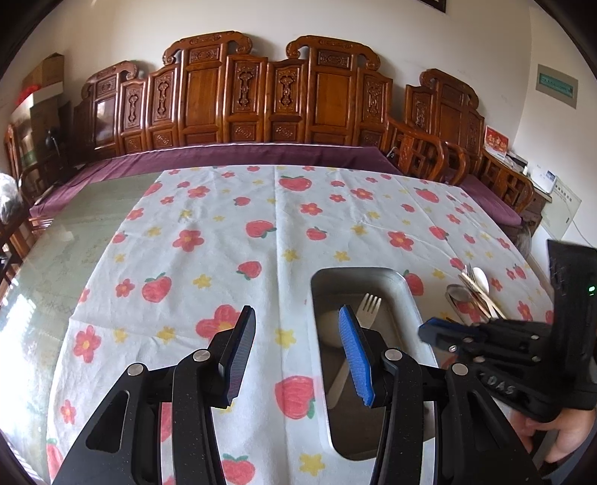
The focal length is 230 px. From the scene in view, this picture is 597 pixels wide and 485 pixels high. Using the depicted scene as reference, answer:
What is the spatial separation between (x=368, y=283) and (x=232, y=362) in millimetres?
244

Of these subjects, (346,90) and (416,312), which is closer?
(416,312)

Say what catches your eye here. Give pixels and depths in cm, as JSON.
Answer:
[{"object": "tray", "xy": [359, 272], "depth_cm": 27.9}, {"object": "fork", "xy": [368, 310], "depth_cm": 27.8}]

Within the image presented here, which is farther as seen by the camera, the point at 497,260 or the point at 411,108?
the point at 411,108

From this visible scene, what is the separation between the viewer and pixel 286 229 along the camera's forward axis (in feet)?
1.330

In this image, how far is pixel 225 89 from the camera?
0.997 m

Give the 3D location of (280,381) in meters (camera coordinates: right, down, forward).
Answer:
(-0.019, 0.147, 0.213)

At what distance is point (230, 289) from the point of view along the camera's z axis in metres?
0.301

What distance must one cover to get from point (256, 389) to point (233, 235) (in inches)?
10.03

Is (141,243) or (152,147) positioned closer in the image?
(141,243)

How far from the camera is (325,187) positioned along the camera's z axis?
0.545 meters

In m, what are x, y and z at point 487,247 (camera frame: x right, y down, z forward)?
(0.471, 0.006, 0.435)

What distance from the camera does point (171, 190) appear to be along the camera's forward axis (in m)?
0.495

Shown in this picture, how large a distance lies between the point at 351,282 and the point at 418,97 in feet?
4.588

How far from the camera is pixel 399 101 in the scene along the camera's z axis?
1119 millimetres

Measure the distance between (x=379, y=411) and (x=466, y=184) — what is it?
1291mm

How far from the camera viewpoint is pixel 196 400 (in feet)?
0.173

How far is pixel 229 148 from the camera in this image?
1.048 metres
